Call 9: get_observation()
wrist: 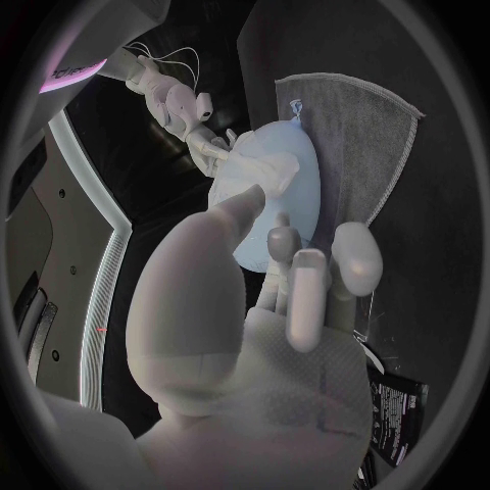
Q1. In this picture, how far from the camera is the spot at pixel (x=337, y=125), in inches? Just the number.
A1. 4.9

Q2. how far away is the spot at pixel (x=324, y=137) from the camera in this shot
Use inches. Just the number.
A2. 6.2

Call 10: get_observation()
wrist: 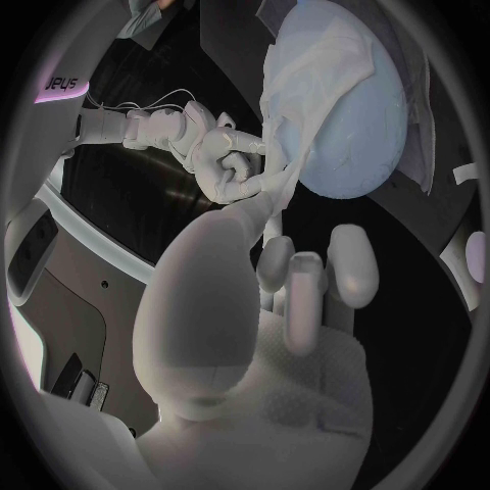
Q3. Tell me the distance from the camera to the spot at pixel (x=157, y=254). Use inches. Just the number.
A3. 50.3

